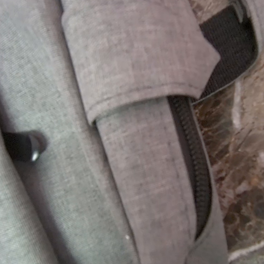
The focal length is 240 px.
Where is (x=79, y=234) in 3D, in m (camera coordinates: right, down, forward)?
(-0.019, 0.036, 0.090)

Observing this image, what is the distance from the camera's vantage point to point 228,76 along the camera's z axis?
122 millimetres

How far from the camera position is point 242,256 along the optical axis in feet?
0.389

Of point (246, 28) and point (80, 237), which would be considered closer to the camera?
point (80, 237)

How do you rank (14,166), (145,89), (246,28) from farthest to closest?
(246,28), (14,166), (145,89)

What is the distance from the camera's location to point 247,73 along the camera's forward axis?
0.398 ft

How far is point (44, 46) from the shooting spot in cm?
8.8

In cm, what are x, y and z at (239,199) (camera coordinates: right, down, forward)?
(5.7, 3.4, 12.0)

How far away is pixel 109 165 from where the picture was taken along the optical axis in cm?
7.6

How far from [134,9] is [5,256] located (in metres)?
0.095

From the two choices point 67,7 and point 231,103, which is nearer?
point 67,7

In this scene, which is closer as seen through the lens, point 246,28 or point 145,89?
point 145,89

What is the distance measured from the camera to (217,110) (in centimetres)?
12.7

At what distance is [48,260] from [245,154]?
10.1 centimetres

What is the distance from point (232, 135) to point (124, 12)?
0.081 meters

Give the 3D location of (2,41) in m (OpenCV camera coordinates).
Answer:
(-0.050, -0.033, 0.100)

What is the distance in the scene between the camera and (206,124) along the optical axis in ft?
0.426

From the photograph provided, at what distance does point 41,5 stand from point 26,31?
0.034 ft

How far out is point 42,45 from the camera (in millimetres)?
88

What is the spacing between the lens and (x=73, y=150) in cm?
8.9

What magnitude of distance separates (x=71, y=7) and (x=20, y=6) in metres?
0.024

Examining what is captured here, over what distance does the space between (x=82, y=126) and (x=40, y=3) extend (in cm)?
4.6

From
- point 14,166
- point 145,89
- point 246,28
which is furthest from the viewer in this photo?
point 246,28
